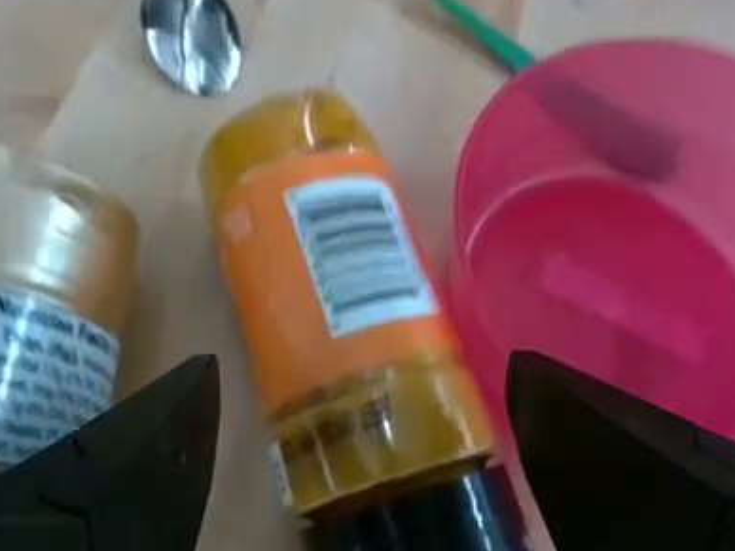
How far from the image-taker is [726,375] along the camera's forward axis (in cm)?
17.9

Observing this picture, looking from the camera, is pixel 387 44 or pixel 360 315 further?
pixel 387 44

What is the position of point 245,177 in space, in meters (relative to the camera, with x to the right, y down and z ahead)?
(-0.026, -0.021, 0.131)

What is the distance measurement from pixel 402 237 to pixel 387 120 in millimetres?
82

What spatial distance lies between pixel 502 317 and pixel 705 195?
0.083 metres

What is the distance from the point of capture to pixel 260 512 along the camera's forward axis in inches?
5.70

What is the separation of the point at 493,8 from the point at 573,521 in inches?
7.56

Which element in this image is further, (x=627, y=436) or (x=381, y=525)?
(x=381, y=525)

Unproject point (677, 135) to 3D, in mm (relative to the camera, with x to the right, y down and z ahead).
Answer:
(94, -43, 197)

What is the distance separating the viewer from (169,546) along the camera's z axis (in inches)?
3.07

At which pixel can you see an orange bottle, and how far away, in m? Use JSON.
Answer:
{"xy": [351, 315], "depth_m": 0.117}

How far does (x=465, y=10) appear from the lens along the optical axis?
0.724 feet

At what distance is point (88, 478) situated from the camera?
0.201 ft

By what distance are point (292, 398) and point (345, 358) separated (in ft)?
0.041

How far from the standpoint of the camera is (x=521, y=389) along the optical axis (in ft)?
0.339

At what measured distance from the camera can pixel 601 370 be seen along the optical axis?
0.174 metres

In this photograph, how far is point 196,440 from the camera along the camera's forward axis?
0.087 m

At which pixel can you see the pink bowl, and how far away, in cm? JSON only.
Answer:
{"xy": [646, 269], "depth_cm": 19.0}

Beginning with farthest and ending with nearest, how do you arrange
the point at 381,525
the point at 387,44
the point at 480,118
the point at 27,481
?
1. the point at 387,44
2. the point at 480,118
3. the point at 381,525
4. the point at 27,481
